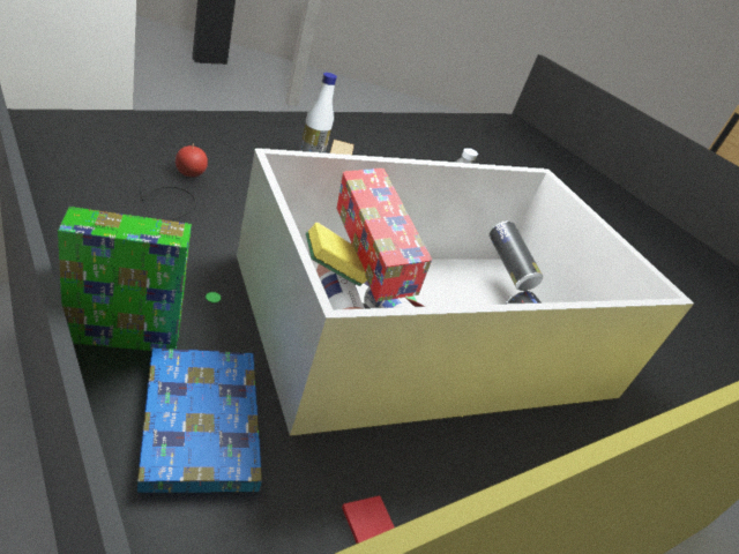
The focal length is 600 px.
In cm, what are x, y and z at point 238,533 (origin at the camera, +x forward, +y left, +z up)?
(68.1, 15.1, -29.7)

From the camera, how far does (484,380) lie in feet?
2.90

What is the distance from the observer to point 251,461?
73.3 cm

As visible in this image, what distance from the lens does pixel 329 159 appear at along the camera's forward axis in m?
1.01

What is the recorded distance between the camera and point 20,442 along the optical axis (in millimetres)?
1391

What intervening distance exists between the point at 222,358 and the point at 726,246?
1420mm

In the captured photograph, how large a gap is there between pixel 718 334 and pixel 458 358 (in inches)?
31.66

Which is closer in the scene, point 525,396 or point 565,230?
point 525,396

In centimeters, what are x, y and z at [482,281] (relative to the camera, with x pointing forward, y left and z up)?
(123.8, -22.9, -0.8)

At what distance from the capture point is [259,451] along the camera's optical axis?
746 mm

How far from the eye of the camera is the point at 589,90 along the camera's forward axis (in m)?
1.91

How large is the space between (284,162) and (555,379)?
55.5cm

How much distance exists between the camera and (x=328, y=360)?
73.3cm

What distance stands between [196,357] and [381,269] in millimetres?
292

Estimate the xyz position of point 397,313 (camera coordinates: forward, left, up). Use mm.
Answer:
(724, -34, -44)

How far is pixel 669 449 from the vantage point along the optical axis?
2.410 ft

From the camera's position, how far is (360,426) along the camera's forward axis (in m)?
0.85

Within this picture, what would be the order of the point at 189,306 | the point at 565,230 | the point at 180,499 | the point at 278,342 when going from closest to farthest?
the point at 180,499 < the point at 278,342 < the point at 189,306 < the point at 565,230

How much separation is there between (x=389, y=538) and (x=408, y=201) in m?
0.74

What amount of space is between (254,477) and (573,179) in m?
1.43

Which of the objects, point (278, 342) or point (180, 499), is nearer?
point (180, 499)

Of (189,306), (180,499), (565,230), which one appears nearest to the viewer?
(180,499)
